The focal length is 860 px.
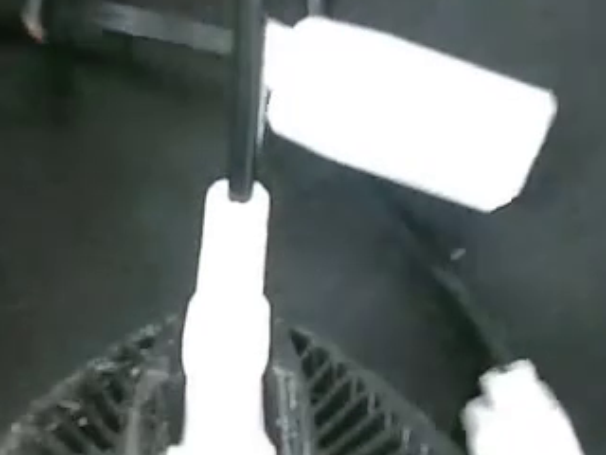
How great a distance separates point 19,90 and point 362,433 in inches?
4.40

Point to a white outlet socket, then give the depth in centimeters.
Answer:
(408, 135), 16.1 centimeters

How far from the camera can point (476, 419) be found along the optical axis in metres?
0.19

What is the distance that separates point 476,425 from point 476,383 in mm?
14

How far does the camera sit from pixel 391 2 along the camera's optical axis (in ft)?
0.59

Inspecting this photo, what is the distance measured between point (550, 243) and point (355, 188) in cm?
4.6

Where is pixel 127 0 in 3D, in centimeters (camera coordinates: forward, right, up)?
(17.7, -3.6, 4.7)

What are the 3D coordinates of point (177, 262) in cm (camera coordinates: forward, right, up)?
(18.7, -2.8, -0.8)

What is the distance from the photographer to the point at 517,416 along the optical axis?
18.0 cm

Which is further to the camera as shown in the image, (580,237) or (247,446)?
(580,237)

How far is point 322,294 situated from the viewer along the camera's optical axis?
0.628 feet

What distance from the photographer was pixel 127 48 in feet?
0.58

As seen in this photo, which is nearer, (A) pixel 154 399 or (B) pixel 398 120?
(A) pixel 154 399

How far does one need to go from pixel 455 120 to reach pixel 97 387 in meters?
0.09

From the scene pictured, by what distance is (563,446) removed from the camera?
177mm

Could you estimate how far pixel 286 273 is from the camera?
0.19 m

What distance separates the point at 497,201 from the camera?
0.17 meters

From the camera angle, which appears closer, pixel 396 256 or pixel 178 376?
pixel 178 376

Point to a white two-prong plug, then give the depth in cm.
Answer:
(222, 361), 12.3 cm
